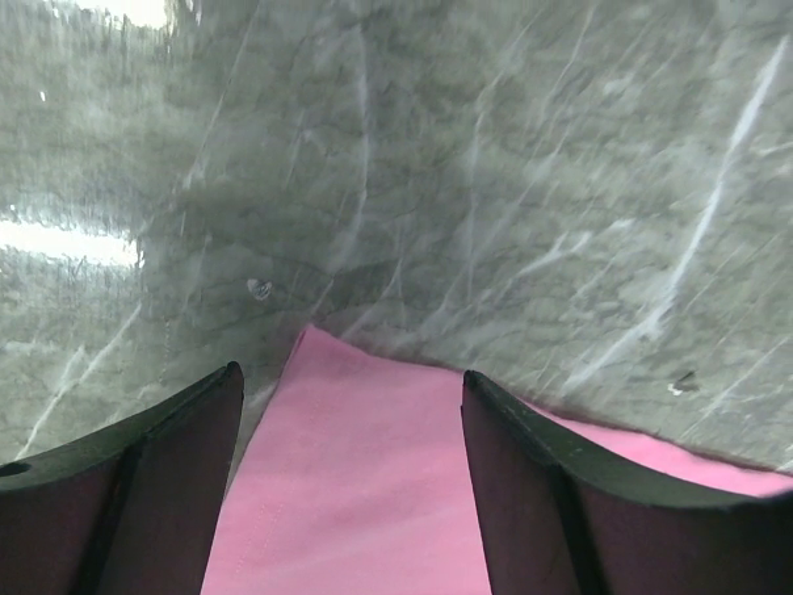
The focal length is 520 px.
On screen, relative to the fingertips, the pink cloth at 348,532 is lower.
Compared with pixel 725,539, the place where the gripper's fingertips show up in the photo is higher.
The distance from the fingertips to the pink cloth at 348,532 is 9 centimetres.
